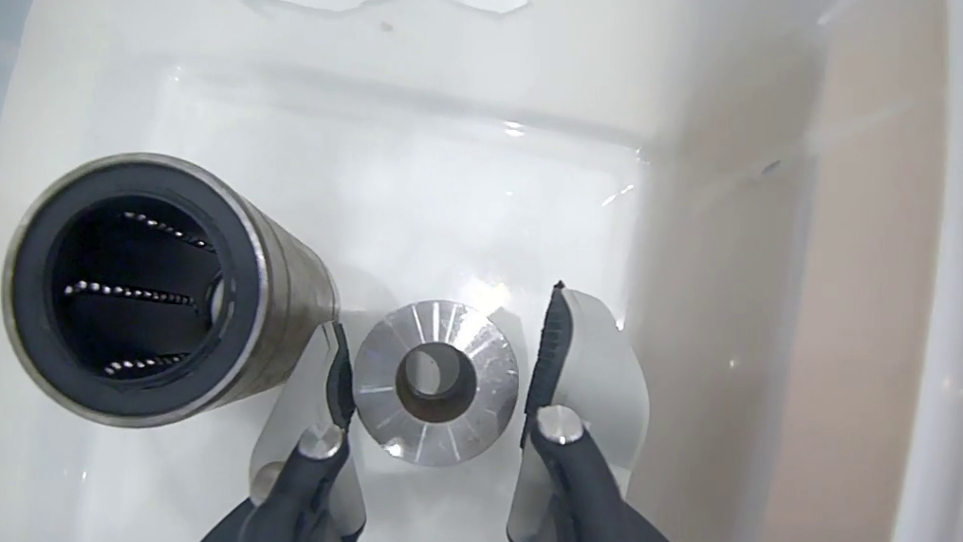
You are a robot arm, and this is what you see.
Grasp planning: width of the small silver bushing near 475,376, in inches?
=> 1.5 inches
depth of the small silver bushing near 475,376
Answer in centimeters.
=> 10.3 centimeters
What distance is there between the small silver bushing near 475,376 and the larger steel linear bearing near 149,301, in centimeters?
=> 8.2 centimeters
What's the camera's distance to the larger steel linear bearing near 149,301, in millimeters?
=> 110 millimeters
